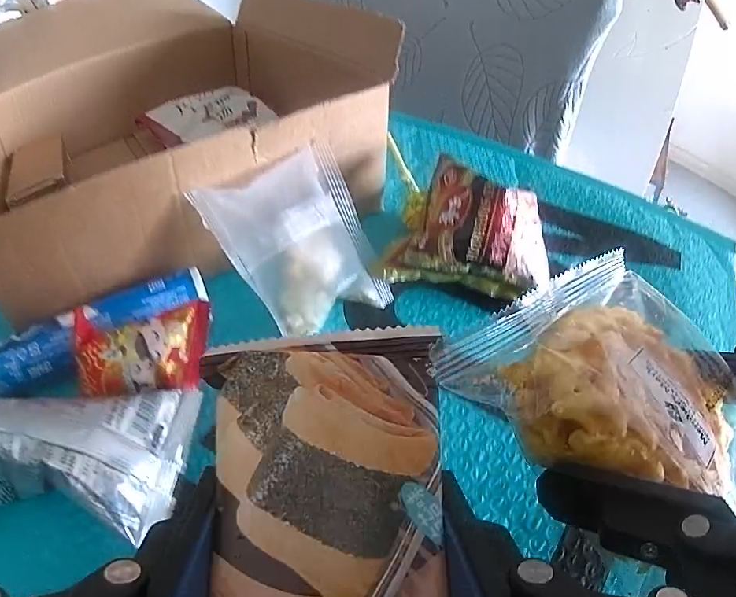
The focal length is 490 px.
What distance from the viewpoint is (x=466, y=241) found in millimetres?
227

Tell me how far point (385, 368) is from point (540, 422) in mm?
43

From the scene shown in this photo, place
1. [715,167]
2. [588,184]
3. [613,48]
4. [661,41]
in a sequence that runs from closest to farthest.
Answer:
[588,184]
[661,41]
[613,48]
[715,167]

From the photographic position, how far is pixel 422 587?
0.086m

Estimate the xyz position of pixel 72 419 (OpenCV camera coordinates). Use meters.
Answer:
(-0.105, 0.041, 0.146)

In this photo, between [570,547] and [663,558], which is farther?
[570,547]

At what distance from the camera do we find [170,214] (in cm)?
21.2

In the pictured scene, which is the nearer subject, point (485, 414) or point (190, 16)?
point (485, 414)

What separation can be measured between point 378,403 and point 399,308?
138mm

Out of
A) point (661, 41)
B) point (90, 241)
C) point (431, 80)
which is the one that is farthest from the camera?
point (661, 41)

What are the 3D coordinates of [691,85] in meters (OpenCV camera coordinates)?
(1.665, -1.132, 1.890)

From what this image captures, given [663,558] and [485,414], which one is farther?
[485,414]

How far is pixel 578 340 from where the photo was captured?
0.430 feet

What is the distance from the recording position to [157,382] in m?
0.178

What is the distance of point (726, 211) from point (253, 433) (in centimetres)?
261.2

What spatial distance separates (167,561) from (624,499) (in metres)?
0.104

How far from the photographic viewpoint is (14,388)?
180mm

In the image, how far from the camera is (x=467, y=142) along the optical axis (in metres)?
0.387

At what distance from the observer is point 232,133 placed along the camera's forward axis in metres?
0.205

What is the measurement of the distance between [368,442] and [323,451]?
10 mm

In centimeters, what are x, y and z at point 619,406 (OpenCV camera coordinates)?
(6.7, 2.6, 11.3)

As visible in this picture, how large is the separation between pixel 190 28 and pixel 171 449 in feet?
1.225

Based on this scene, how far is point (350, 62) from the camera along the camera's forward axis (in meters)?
0.277
